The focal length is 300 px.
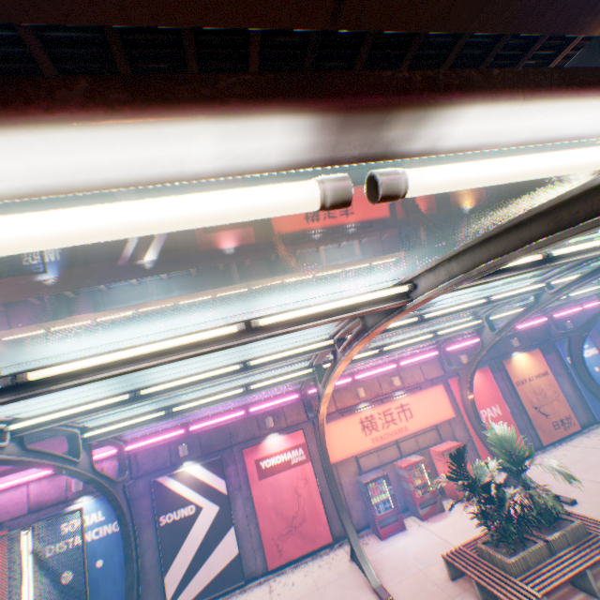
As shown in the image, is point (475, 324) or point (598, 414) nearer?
point (475, 324)

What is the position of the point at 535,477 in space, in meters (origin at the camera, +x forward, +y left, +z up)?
(12.51, -9.83, -7.41)

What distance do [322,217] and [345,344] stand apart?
440 inches

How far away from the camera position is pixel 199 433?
41.0 feet

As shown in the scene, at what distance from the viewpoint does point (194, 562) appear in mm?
10938

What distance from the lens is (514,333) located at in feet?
55.5

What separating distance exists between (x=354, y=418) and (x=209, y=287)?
39.6ft

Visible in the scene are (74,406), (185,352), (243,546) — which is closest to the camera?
(185,352)

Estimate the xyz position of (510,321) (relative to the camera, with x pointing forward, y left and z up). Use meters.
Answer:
(10.74, -7.54, -0.76)

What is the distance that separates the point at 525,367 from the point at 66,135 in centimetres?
2046

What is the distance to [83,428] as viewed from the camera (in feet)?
27.6

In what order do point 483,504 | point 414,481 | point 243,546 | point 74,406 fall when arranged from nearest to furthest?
point 74,406
point 483,504
point 243,546
point 414,481

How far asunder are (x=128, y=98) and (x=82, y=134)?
104 millimetres

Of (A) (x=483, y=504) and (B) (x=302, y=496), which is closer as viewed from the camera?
(A) (x=483, y=504)

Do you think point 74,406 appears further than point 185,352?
Yes

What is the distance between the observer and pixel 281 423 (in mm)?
13172

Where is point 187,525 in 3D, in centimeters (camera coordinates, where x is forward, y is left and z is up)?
(1127, 421, -847)

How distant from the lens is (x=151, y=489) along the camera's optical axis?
11.6 metres

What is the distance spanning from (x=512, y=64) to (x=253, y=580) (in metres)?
22.1

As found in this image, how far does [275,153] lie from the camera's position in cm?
70

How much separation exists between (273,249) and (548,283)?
12.2 metres

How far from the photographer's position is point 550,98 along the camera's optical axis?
82 centimetres

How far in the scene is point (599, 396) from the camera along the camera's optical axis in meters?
14.9
